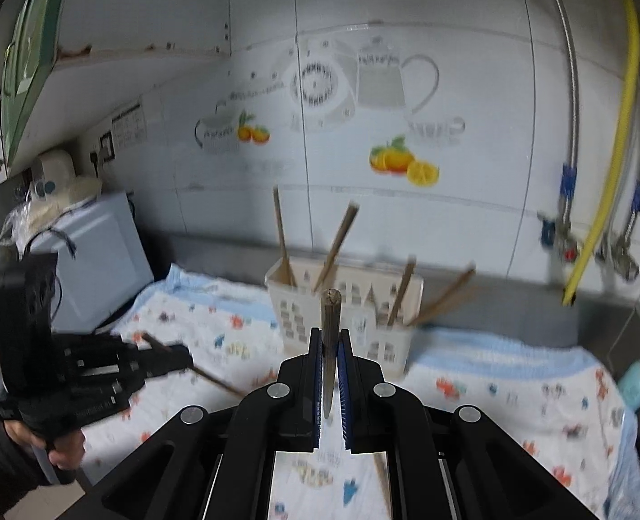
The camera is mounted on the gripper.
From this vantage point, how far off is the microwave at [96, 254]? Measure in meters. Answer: ~0.462 m
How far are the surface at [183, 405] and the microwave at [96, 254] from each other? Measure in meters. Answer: ~0.387 m
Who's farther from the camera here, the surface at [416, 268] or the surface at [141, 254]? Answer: The surface at [141, 254]
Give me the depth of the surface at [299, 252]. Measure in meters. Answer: ~0.477 m
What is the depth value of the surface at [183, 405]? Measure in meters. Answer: ~0.334 m
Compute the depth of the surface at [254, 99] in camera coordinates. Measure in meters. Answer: ~0.387 m
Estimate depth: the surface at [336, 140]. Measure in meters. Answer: ~0.377 m
